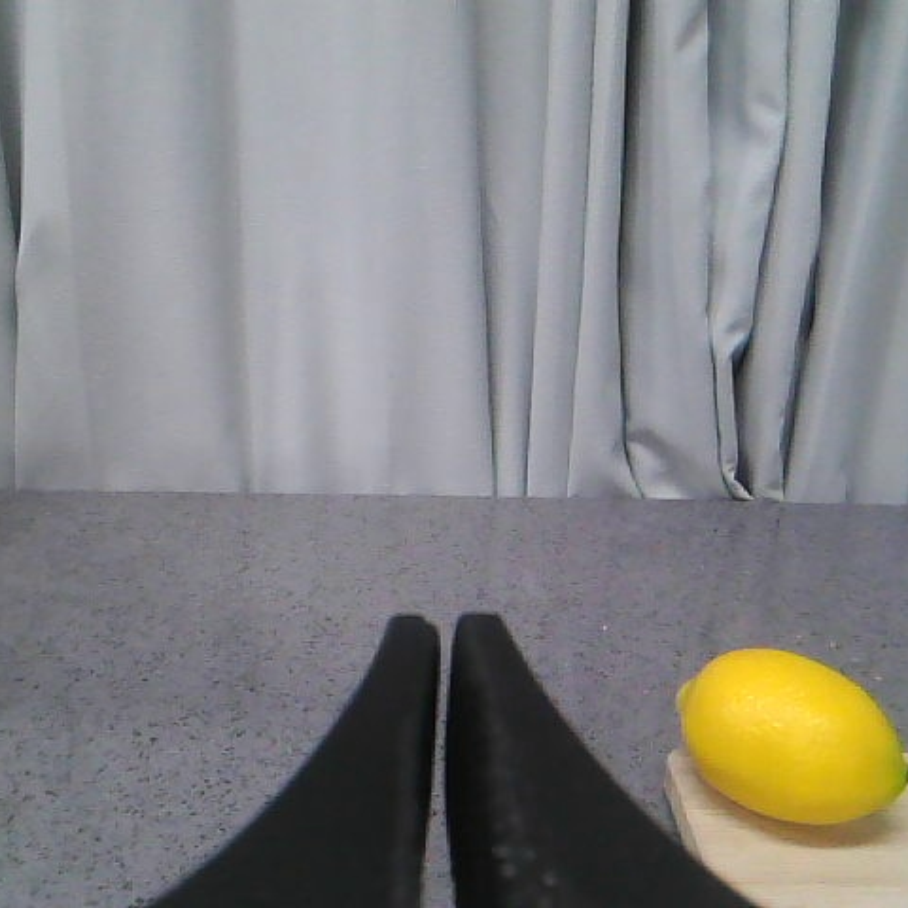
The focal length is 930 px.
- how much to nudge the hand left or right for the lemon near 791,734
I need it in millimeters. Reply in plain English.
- The lateral move that lines the hand up with the lemon near 791,734 is 137 millimeters to the right.
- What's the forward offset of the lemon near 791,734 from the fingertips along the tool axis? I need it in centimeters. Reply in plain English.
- The fingertips would come level with the lemon near 791,734 after a forward move of 20.0 centimeters.
